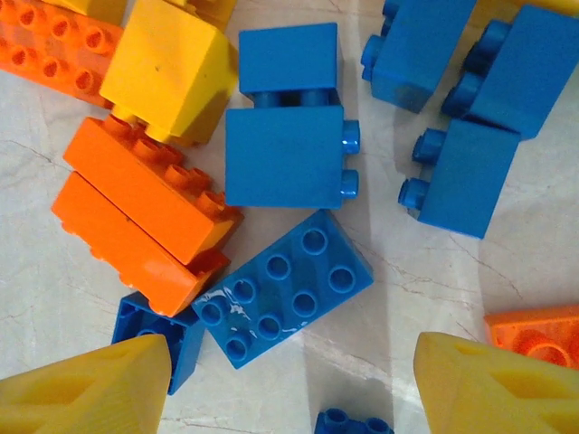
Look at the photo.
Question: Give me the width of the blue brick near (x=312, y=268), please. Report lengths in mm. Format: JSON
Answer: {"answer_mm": 31}

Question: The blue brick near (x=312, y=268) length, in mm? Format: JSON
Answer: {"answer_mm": 64}

